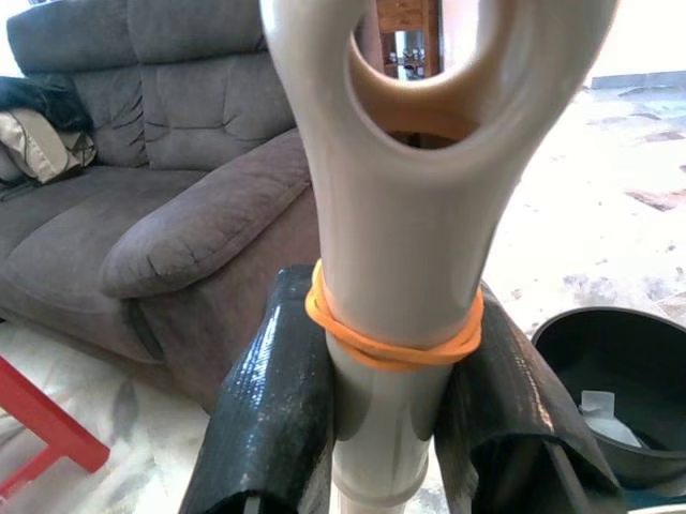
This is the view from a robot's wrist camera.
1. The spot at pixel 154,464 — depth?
0.975 m
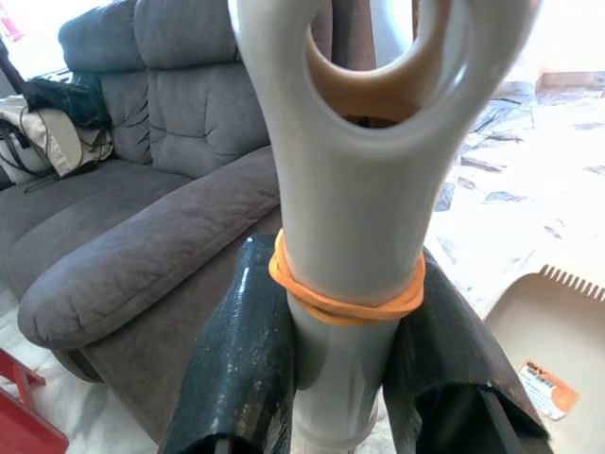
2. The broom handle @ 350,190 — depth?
0.070 m
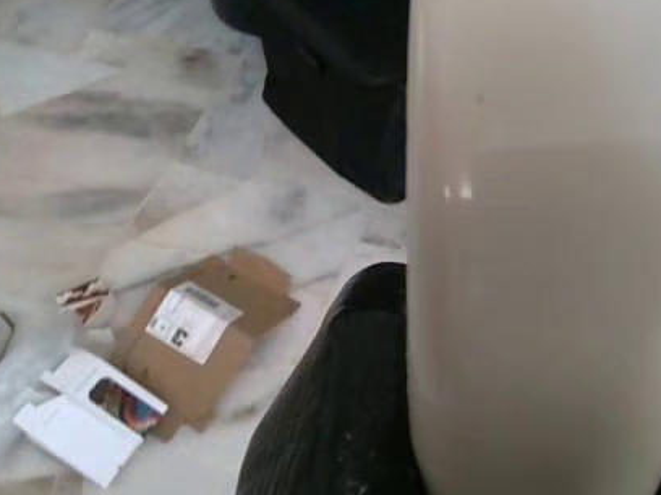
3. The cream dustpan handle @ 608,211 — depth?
0.072 m
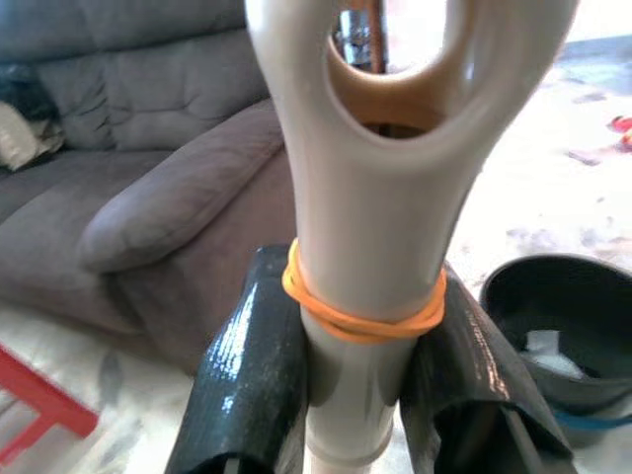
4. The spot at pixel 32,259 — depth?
0.940 m
